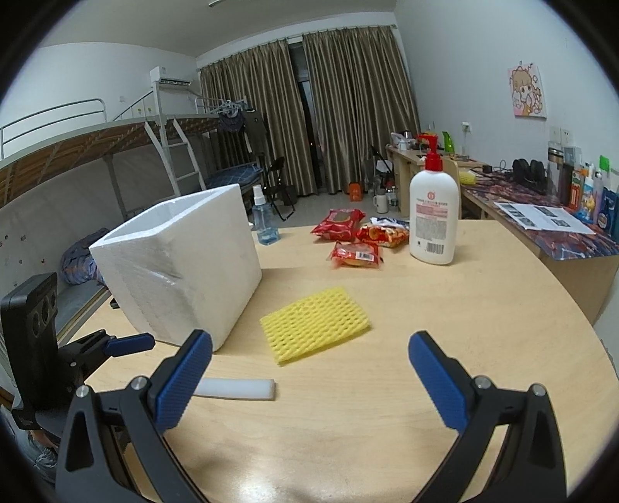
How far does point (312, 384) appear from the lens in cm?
20.8

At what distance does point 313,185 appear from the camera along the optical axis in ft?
11.961

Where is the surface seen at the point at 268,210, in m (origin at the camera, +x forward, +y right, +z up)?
(0.486, -0.087, 0.111)

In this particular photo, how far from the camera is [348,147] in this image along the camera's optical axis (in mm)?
3168

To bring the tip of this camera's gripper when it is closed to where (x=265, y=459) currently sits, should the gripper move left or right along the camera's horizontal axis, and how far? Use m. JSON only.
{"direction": "left", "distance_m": 0.038}

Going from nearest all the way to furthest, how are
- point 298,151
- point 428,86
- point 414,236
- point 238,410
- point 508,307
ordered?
point 238,410 < point 508,307 < point 414,236 < point 428,86 < point 298,151

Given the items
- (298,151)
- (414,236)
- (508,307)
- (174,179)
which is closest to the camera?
(508,307)

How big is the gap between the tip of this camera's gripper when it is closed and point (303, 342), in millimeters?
118

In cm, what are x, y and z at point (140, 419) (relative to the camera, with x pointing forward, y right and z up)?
(4.6, -5.1, -4.7)

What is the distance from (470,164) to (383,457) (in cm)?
167.8

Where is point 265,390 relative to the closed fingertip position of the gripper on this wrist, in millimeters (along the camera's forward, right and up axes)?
(67, -43, -82)

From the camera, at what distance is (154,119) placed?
135.8 cm

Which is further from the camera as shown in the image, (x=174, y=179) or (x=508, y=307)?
(x=174, y=179)

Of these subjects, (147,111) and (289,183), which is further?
(289,183)

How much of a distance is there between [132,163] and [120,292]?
9.390ft

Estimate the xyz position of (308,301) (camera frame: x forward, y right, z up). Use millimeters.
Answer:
(277, -2, -45)

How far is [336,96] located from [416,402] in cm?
365.9

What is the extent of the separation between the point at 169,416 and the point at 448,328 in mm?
270

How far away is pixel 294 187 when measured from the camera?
11.211ft

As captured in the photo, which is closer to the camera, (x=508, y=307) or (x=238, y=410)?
(x=238, y=410)

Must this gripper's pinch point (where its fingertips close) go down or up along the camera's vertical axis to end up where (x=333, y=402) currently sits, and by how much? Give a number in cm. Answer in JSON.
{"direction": "down", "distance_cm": 8.9}

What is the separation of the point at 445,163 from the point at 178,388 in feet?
3.263

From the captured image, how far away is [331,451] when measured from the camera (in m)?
0.145

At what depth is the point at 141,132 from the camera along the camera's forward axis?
1570 millimetres

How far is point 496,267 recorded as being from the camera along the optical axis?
0.991ft

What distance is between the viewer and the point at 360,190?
3.127 meters

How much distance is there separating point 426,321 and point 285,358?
0.165m
